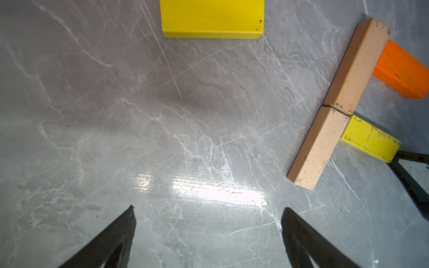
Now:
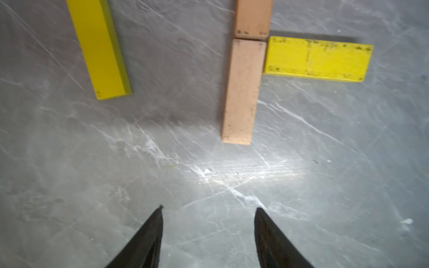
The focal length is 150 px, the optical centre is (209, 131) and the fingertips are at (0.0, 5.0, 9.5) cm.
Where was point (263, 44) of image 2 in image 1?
[348, 118]
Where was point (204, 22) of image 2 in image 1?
[308, 82]
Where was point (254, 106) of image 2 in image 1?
[326, 161]
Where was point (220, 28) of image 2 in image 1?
[317, 91]
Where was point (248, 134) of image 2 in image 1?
[314, 181]
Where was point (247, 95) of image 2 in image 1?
[325, 152]
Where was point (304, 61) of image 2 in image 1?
[365, 139]
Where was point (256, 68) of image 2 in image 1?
[338, 133]
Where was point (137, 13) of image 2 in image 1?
[261, 52]
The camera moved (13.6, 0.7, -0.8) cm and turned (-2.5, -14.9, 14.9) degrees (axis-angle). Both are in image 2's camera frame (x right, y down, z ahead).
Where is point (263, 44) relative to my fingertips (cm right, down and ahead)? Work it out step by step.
In image 1: (348, 118)
Lens distortion: small
Corrected for the turn = (348, 118) rotated by (2.5, 14.9, -14.9) degrees = (435, 50)
Disparity in x = 435 - 263 = 172 px
Pixels from centre = 435 - 209 = 226 px
Depth = (focal length * move right - pixels from centre * move ahead) / disparity = (150 * 13.6 - 226 * (-0.8)) / 172 = (2040 - (-180.8)) / 172 = 2220.8 / 172 = 12.9 cm
Right of the camera ~ 4.6 cm
Down from the camera ~ -7.1 cm
From the fingertips = (right, down, depth) - fingertips = (4.6, -7.1, 12.9) - (0.0, 5.0, 9.5) = (4.6, -12.1, 3.4) cm
Would closing now pinch that exact spot? no
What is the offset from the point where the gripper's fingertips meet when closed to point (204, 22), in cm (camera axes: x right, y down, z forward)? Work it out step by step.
In image 1: (308, 82)
Lens distortion: small
Corrected for the turn = (308, 82) rotated by (2.5, 14.9, -14.9) degrees = (357, 26)
Disparity in x = 357 - 204 = 153 px
Pixels from centre = 357 - 209 = 148 px
Depth = (focal length * move right - pixels from centre * move ahead) / disparity = (150 * 13.6 - 148 * (-0.8)) / 153 = (2040 - (-118.4)) / 153 = 2158.4 / 153 = 14.1 cm
Right of the camera ~ -0.5 cm
Down from the camera ~ -9.6 cm
From the fingertips = (right, down, depth) - fingertips = (-0.5, -9.6, 14.1) - (0.0, 5.0, 9.5) = (-0.5, -14.6, 4.6) cm
Would closing now pinch that exact spot? no
